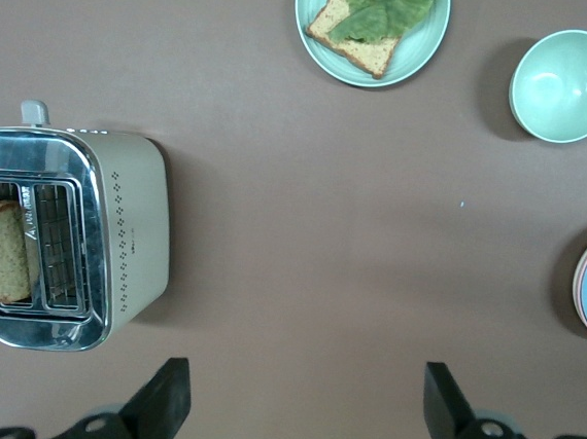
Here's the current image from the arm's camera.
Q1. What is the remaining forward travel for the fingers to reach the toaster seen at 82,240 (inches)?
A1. 10.6 inches

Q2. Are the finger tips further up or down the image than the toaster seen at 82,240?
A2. down

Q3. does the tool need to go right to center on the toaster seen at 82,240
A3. no

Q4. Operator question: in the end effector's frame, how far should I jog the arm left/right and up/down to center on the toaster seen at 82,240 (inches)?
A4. 10.3 inches to the left / 1.2 inches up

